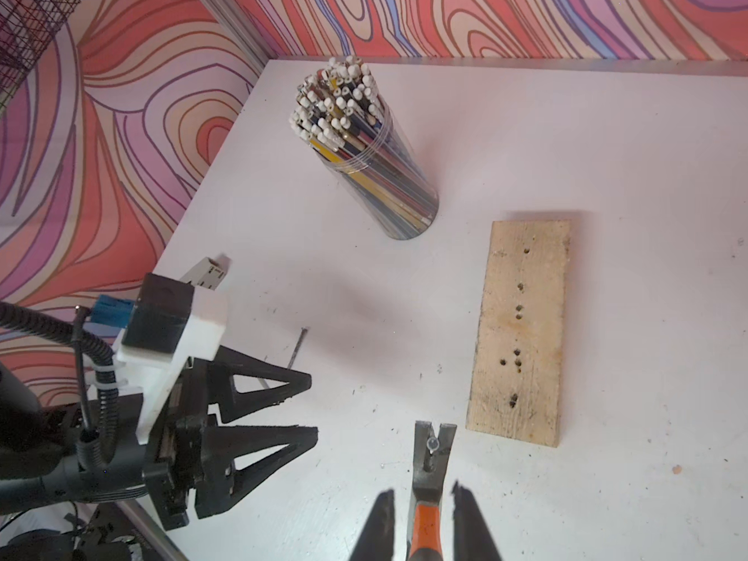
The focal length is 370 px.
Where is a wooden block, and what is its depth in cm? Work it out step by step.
Position in the image: (514, 394)
Endpoints: (511, 437), (524, 221)
Span in the image = sqrt((524 - 511)^2 + (437 - 221)^2) = 216 px
Actual span: about 20.0 cm
Depth = focal length * actual span / span in the image = 370 * 20.0 / 216 = 34.3 cm
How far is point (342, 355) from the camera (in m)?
0.462
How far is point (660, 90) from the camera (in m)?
0.422
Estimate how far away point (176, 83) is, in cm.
64.2
